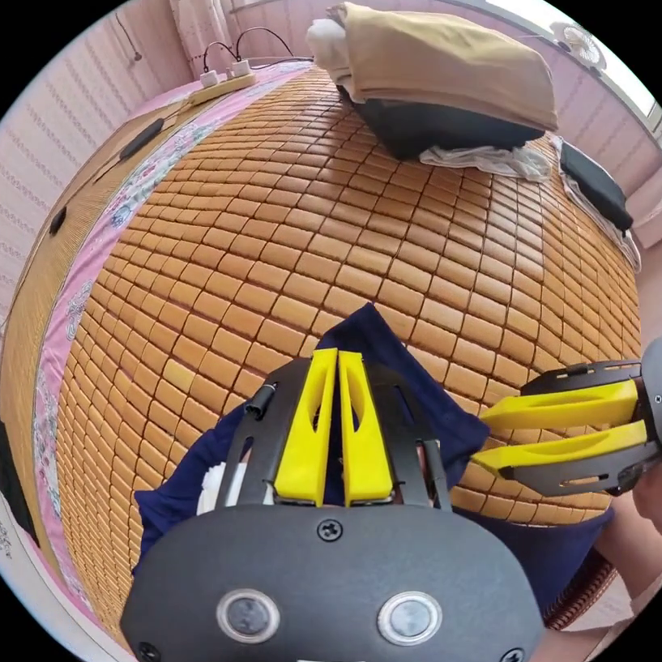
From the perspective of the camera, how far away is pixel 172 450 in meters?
0.15

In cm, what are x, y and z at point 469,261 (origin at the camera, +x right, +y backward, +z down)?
(12.4, -18.0, -6.6)

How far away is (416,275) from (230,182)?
0.777ft

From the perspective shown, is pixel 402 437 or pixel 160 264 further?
pixel 160 264

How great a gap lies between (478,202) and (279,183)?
0.22m

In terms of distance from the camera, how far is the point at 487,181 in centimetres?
20.7

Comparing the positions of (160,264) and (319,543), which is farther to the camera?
(160,264)

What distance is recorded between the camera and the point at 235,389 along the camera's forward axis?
166mm

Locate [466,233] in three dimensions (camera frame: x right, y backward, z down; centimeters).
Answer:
(12.9, -18.8, -9.7)

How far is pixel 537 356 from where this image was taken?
152 millimetres

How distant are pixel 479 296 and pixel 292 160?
25.2 cm

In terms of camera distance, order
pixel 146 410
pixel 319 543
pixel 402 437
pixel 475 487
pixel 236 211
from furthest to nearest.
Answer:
1. pixel 236 211
2. pixel 146 410
3. pixel 475 487
4. pixel 402 437
5. pixel 319 543

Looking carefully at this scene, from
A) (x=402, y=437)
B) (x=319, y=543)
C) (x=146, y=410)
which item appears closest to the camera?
(x=319, y=543)

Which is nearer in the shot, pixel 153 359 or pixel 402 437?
pixel 402 437

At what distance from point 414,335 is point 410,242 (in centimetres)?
8.5

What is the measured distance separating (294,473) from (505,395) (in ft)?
0.58

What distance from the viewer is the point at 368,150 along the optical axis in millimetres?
227

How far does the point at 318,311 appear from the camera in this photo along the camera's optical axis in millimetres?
178

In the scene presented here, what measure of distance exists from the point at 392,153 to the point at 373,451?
294 mm

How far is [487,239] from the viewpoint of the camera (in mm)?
185

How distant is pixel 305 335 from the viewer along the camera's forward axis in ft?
0.57

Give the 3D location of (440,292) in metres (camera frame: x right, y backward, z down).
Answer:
(0.090, -0.175, -0.033)

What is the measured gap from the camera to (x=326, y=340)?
16.8cm
